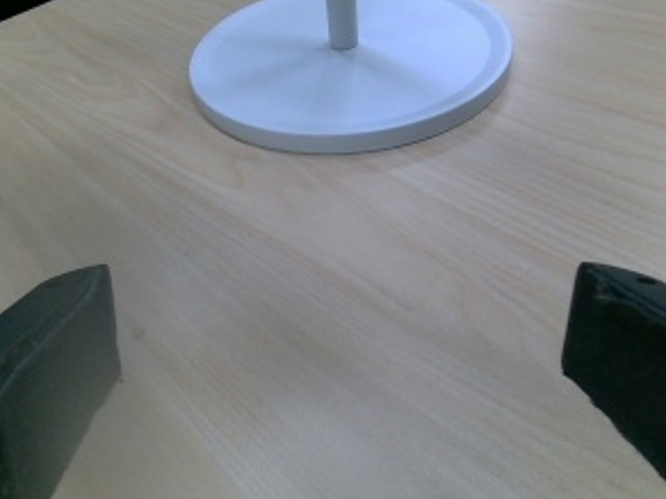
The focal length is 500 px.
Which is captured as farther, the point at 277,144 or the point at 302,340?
the point at 277,144

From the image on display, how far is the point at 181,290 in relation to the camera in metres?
0.212

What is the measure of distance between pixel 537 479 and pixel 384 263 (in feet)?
0.319

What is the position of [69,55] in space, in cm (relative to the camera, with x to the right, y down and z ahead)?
(-21.1, -15.5, 38.0)

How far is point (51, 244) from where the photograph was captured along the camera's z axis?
0.237 metres

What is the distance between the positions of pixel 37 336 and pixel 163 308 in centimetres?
14.5

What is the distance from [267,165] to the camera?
266 millimetres

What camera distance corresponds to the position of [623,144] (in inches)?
10.12

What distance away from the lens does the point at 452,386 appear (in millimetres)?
177

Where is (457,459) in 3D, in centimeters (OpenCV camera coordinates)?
(3.9, 6.7, 16.0)

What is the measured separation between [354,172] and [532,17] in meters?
0.201

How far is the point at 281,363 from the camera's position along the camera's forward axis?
0.186m

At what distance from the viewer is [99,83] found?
343 mm

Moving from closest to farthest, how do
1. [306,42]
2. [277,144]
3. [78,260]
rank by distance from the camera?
[78,260] < [277,144] < [306,42]

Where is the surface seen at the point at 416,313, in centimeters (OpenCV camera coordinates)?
(3.2, 2.5, 19.7)

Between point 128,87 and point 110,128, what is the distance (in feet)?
0.164

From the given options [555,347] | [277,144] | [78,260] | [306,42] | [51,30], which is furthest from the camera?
[51,30]

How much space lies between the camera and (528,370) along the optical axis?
0.588ft

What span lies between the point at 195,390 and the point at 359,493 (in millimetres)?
69

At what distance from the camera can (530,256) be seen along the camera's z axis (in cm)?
21.3

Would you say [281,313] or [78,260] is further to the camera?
[78,260]

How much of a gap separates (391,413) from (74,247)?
6.67 inches

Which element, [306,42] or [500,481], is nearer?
[500,481]
